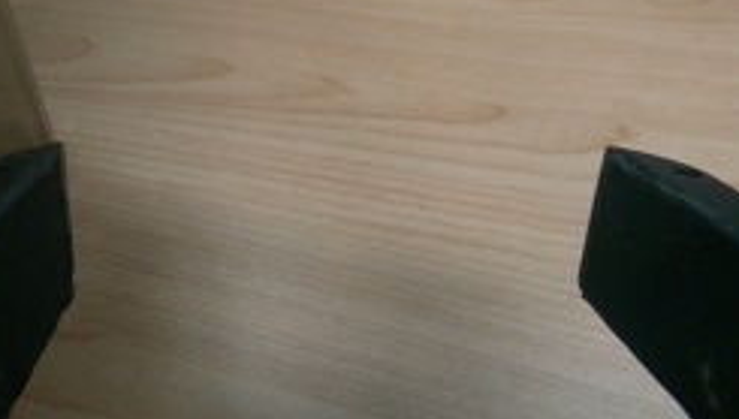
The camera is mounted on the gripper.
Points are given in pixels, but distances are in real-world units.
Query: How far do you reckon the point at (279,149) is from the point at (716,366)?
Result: 12.5 cm
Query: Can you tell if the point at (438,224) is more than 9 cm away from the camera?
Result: yep
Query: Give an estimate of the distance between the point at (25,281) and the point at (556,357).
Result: 11.5 cm
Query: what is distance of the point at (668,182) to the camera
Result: 8.9 cm
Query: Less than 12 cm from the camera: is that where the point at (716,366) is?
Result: yep
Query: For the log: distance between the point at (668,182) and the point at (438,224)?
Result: 8.6 cm
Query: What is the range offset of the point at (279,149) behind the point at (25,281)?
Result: 10.7 cm
